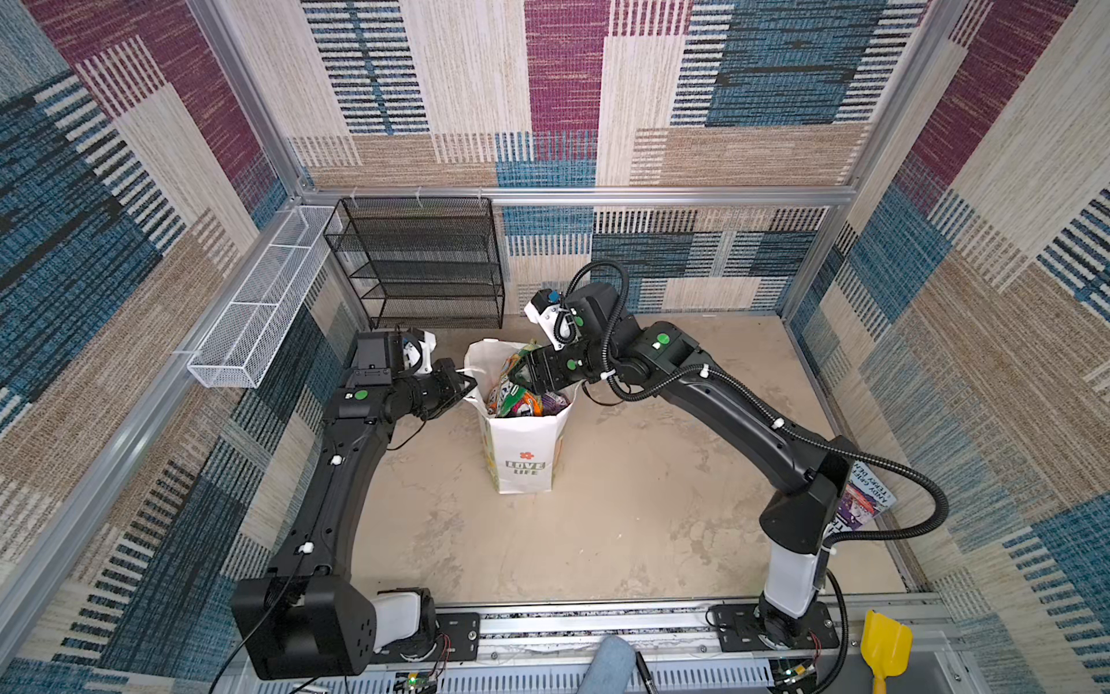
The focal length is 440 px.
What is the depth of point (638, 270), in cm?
117.4
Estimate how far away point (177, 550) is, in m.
0.645
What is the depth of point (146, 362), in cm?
60.0
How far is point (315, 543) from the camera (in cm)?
41.8
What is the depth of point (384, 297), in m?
1.176
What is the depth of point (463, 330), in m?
1.219
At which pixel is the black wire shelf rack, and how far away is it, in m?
(413, 262), 1.129 m
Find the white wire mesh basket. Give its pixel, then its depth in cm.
(239, 351), 71.3 cm
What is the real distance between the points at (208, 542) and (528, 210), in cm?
87.1
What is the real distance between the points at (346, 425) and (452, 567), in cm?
43.7
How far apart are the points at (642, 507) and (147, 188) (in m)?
0.956
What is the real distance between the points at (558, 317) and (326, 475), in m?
0.354
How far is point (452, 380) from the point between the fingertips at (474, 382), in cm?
10.3
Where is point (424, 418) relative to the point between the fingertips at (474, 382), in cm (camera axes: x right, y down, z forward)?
-7.1, 5.6, -6.6
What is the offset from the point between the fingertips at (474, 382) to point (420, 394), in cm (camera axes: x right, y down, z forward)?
-5.6, 1.1, -13.4
